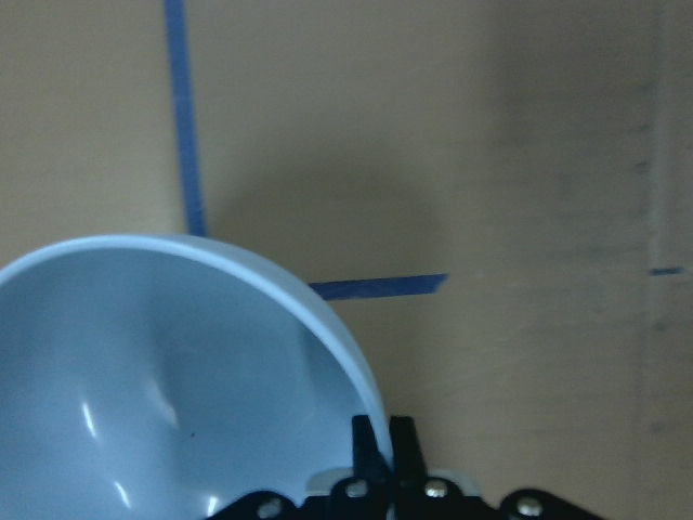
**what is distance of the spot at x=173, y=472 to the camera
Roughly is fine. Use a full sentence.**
Looking through the camera, the spot at x=173, y=472 is about 19 cm away.

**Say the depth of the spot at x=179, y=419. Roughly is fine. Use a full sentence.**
Seen from the camera, the spot at x=179, y=419 lies at a depth of 19 cm.

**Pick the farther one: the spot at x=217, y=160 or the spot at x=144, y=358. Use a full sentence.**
Between the spot at x=144, y=358 and the spot at x=217, y=160, the one that lies farther from the camera is the spot at x=217, y=160.

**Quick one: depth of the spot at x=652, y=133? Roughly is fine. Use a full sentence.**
From the viewpoint of this photo, the spot at x=652, y=133 is 25 cm away.

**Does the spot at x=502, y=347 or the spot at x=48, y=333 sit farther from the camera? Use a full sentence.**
As for the spot at x=502, y=347 and the spot at x=48, y=333, the farther away is the spot at x=502, y=347.

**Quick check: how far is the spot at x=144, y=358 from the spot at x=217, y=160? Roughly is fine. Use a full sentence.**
The Euclidean distance from the spot at x=144, y=358 to the spot at x=217, y=160 measures 11 cm.

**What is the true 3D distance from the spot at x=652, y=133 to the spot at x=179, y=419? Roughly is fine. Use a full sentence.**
The spot at x=652, y=133 and the spot at x=179, y=419 sit about 26 cm from each other.

